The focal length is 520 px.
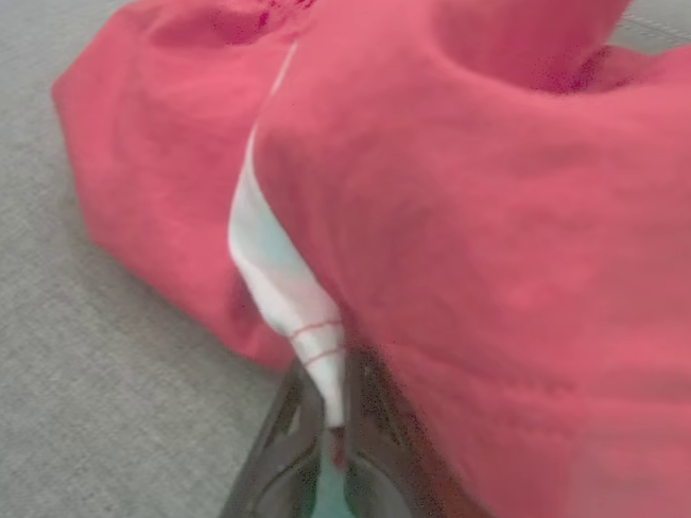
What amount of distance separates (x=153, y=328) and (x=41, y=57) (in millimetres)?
161

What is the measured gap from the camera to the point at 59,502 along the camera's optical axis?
95 mm

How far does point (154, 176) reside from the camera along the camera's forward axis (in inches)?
4.75

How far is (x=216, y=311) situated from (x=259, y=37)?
0.083 metres

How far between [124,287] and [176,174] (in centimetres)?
3.4

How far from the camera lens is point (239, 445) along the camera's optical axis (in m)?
0.103

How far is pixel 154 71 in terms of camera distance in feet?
0.431

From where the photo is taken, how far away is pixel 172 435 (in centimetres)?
10.4

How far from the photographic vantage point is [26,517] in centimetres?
9.3

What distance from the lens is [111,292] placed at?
0.430 ft

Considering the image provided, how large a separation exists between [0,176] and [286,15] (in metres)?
0.101

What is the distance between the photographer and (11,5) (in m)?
0.266

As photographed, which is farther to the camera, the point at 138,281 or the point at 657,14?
the point at 657,14

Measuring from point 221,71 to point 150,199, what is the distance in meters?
0.038

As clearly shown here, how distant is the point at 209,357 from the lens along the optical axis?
4.65 inches

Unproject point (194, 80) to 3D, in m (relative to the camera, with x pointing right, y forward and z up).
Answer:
(-0.036, 0.130, 0.043)

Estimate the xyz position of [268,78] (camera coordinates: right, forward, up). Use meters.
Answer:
(-0.019, 0.132, 0.043)

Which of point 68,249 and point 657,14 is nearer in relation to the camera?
point 68,249

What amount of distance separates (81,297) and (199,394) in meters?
0.044

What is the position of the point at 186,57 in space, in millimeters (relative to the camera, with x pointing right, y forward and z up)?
(-41, 138, 51)
